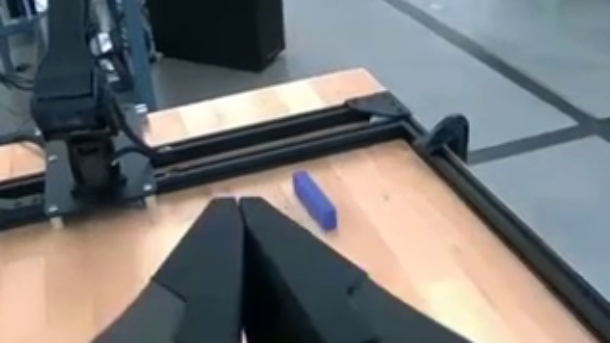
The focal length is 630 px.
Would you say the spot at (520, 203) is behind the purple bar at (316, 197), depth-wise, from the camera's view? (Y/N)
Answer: Y
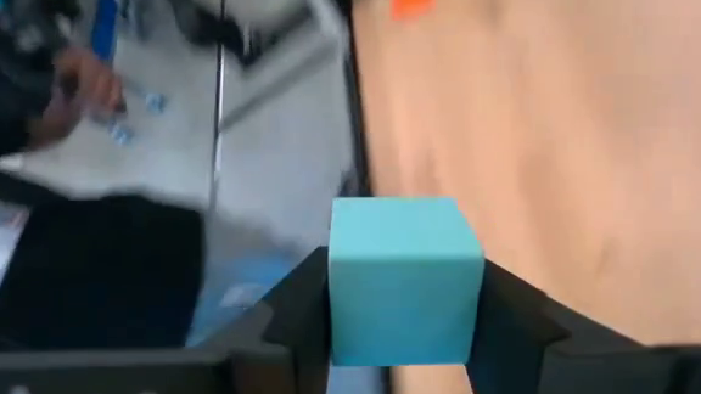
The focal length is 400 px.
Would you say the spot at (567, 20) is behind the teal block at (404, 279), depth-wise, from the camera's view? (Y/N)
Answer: Y
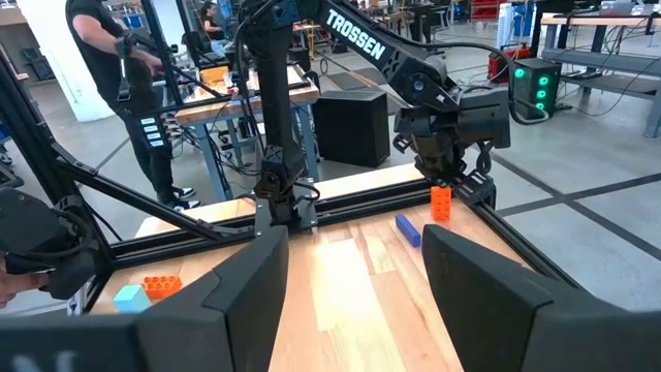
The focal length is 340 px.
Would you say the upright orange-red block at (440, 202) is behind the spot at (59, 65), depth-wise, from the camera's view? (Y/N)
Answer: N
